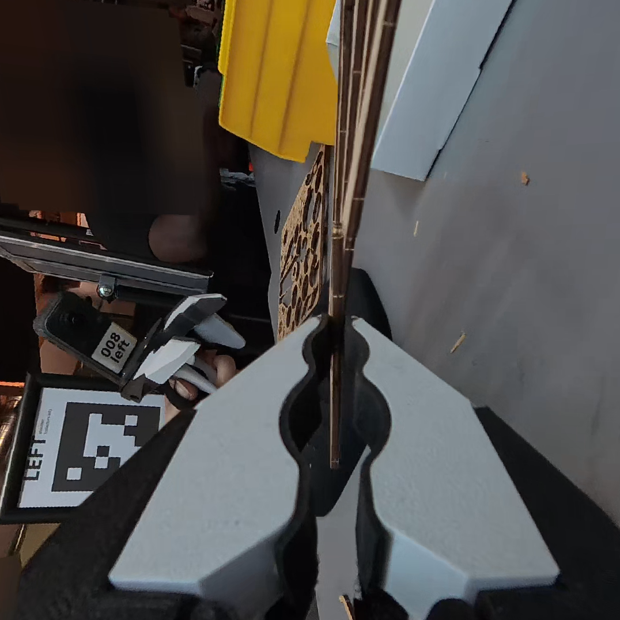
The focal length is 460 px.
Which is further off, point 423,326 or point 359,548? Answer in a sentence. Comparing how far point 423,326 and point 359,548 are from the camera, the farther is point 423,326.
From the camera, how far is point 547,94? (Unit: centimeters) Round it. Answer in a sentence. Along the camera's viewing axis, point 547,94 is 17 centimetres out.
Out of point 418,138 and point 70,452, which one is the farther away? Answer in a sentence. Of point 418,138 and point 70,452, the more remote from the camera is point 70,452.
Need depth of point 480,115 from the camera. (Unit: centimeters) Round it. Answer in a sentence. Point 480,115 lies at roughly 21 centimetres from the camera.
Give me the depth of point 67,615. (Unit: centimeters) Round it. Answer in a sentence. Looking through the camera, point 67,615 is about 6 centimetres away.
